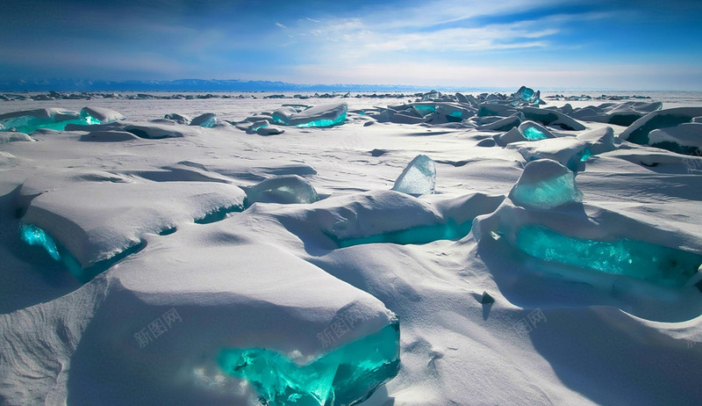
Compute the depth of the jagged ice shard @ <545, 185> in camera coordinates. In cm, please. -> 242.7 cm
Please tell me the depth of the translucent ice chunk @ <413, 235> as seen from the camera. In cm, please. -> 256.7 cm
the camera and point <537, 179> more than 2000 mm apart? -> yes
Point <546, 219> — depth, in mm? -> 2314 mm
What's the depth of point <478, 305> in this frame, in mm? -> 1956 mm
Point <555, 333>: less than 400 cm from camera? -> yes
